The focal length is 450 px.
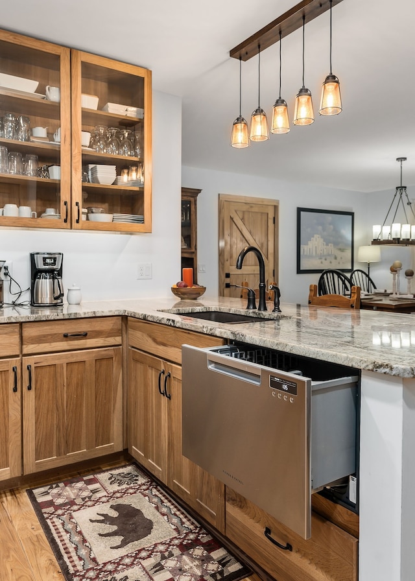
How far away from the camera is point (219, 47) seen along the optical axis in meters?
2.62

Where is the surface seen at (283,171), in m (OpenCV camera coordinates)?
(1.06, -1.66, 6.26)

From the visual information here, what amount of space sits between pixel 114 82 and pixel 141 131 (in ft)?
1.10

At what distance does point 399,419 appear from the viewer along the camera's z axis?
109cm

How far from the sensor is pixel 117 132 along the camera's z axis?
2.90 metres

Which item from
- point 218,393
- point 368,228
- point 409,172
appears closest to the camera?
point 218,393

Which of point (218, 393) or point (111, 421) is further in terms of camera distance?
point (111, 421)

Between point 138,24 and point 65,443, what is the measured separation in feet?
7.46

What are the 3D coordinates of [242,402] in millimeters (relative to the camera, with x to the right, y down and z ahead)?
(105, 338, 1357)

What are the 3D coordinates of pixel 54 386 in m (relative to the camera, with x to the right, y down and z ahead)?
(-0.81, 0.50, 2.36)

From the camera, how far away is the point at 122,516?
6.60ft

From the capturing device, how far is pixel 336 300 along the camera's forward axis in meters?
3.04

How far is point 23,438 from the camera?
2.28 metres

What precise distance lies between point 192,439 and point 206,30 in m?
2.12

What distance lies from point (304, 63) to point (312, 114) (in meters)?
1.02

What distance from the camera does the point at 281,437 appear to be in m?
1.20

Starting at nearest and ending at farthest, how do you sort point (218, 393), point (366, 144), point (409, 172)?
point (218, 393) → point (366, 144) → point (409, 172)

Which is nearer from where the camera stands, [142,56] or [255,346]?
[255,346]

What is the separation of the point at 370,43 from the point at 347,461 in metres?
2.42

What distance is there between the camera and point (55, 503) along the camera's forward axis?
2.14m

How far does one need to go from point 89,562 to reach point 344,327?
1318mm

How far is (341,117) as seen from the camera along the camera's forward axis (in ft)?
12.9

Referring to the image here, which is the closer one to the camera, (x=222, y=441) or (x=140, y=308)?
(x=222, y=441)
